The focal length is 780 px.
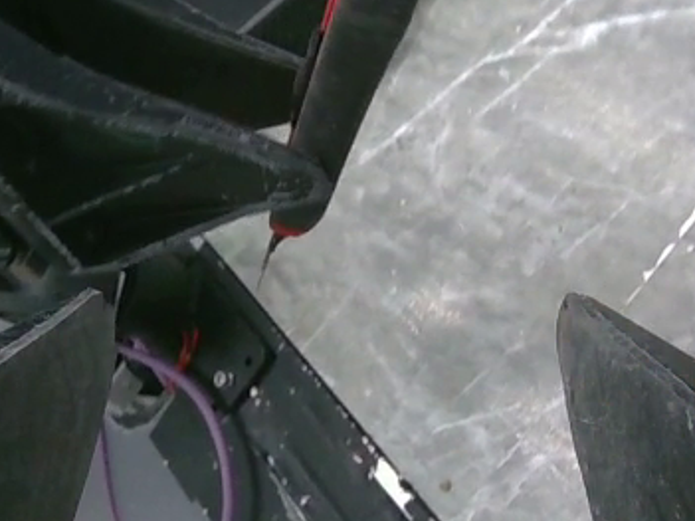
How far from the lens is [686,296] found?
0.374 meters

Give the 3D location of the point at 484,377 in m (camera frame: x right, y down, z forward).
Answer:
(0.075, 0.063, 0.429)

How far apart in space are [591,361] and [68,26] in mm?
169

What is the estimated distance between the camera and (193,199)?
22.3 centimetres

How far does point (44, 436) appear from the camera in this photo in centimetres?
12.0

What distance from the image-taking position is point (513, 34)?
463 millimetres

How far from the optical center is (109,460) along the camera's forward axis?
0.587 m

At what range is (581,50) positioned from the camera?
0.434 meters

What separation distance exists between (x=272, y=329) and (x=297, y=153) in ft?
1.041

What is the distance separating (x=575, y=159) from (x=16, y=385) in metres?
0.364

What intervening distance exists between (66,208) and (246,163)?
2.13 inches

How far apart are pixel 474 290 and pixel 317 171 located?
0.791ft

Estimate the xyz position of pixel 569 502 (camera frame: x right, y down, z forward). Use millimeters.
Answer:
(109, 118, 387)

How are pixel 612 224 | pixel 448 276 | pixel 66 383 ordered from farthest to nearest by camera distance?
pixel 448 276, pixel 612 224, pixel 66 383

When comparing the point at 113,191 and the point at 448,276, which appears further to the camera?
the point at 448,276

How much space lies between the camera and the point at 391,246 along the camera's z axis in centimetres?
48.3

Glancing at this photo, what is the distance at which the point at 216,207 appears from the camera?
226 millimetres

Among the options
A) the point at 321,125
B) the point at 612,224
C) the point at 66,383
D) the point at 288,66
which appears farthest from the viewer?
the point at 612,224

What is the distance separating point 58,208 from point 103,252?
1.9cm

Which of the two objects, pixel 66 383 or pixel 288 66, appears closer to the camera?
pixel 66 383

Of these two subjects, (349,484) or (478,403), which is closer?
(478,403)

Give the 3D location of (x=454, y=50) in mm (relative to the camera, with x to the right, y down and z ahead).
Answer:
(68, -134, 487)

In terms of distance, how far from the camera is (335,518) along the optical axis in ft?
1.515
